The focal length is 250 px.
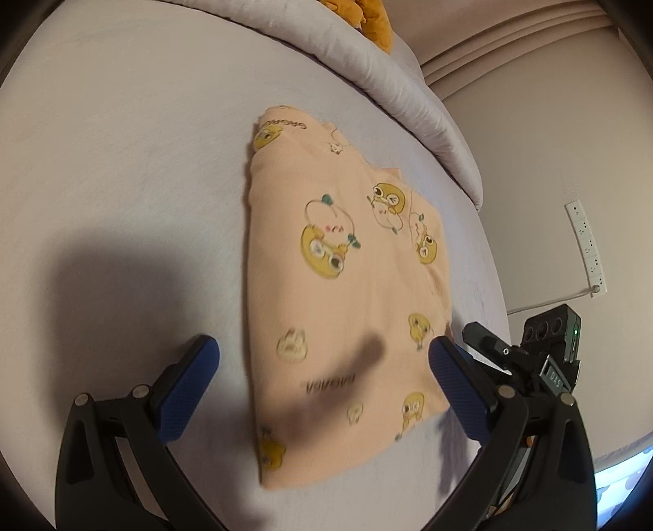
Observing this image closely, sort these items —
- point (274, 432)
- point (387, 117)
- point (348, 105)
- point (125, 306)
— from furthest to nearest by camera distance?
1. point (387, 117)
2. point (348, 105)
3. point (274, 432)
4. point (125, 306)

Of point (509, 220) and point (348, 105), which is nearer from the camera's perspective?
point (348, 105)

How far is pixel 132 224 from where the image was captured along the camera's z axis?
0.075 metres

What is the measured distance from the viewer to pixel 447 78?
944 mm

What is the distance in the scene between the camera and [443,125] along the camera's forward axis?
1.362 ft

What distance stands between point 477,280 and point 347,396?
1.273 ft

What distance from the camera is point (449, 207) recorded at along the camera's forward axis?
1.332ft

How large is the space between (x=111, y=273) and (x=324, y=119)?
205 mm

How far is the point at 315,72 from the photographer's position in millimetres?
235

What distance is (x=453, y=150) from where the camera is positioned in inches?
18.78

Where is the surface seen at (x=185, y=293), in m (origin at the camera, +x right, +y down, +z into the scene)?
(-0.053, 0.010, 0.085)

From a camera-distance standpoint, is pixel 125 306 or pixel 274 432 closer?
pixel 125 306

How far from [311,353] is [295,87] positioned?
221 mm

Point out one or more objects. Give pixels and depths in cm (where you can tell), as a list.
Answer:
- lilac bed sheet (122,163): 7.4 cm
- small peach garment (346,294)

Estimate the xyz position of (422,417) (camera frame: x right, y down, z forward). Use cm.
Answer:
(7.3, 11.4, 15.8)

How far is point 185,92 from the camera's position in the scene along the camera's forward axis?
0.107 metres

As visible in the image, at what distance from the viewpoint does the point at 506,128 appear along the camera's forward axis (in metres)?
0.856

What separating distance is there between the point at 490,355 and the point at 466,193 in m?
0.610
